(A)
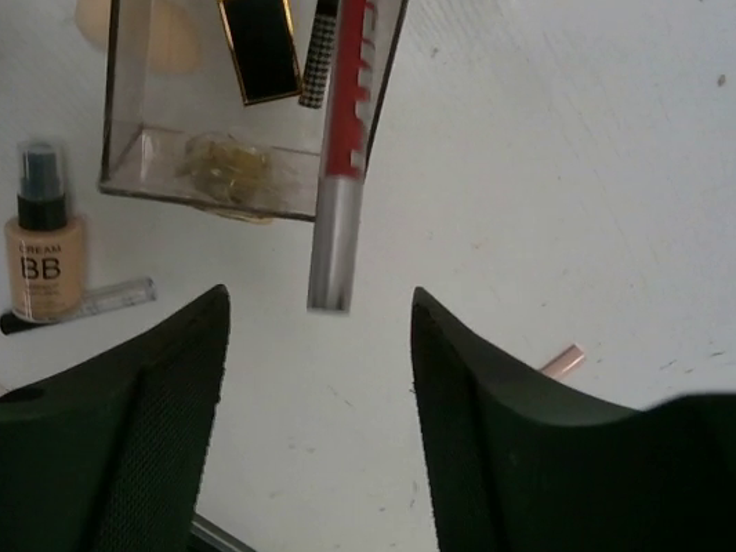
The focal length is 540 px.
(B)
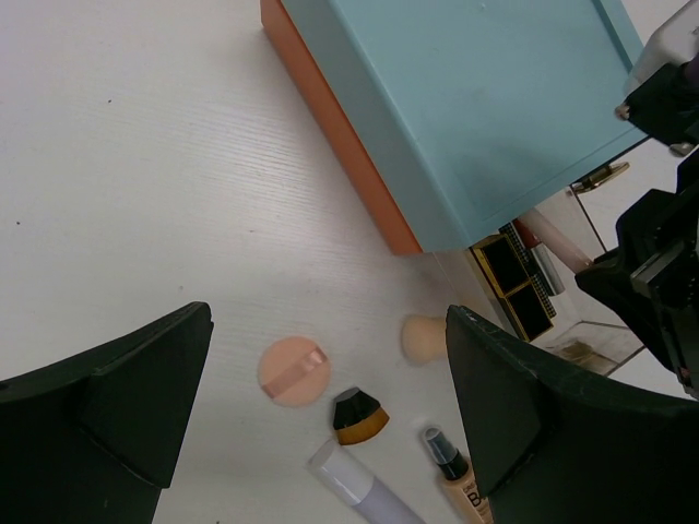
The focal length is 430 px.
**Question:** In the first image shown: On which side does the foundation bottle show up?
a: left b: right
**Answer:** a

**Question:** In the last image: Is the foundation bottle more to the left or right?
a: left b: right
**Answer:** b

